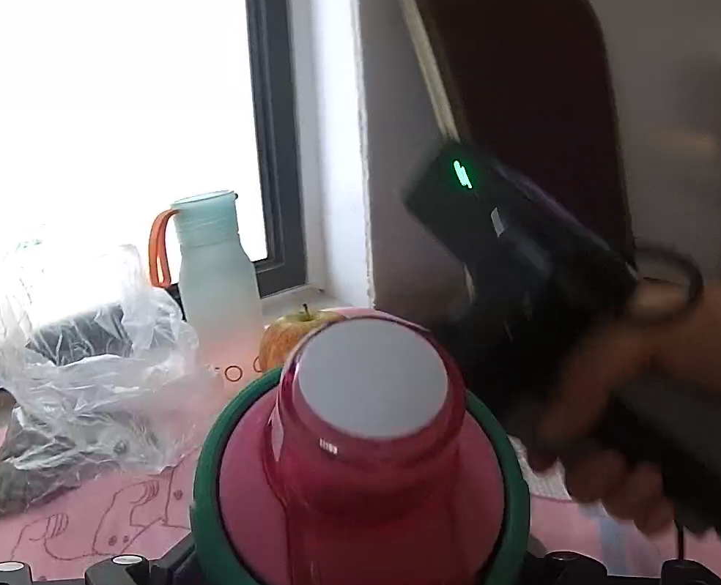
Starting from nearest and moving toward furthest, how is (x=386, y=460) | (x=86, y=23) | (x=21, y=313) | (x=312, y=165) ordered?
(x=386, y=460)
(x=21, y=313)
(x=86, y=23)
(x=312, y=165)

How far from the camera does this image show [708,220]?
126.5cm

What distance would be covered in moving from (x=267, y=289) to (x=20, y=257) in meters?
0.383

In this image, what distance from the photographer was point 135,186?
1.869 ft

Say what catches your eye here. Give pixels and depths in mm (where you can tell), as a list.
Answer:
- clear plastic bag [80, 357]
- pink bottle [368, 467]: 82 mm
- dark chair [528, 105]: 609 mm
- pale teal bottle [216, 274]: 421 mm

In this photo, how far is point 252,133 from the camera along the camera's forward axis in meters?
0.641

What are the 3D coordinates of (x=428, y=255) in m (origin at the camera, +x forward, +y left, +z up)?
(0.651, -0.081, 0.046)

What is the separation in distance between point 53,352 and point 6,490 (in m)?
0.107

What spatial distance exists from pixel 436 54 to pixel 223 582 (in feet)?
1.788

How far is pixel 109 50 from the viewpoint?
0.508m

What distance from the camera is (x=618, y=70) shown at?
83.4 centimetres

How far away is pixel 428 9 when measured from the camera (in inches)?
20.55

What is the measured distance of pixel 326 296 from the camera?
2.233 ft

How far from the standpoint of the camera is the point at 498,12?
22.87 inches

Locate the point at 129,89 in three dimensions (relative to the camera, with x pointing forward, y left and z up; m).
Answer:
(0.535, 0.248, 0.234)

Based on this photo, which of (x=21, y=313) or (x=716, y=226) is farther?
(x=716, y=226)

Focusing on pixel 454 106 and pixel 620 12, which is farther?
pixel 620 12
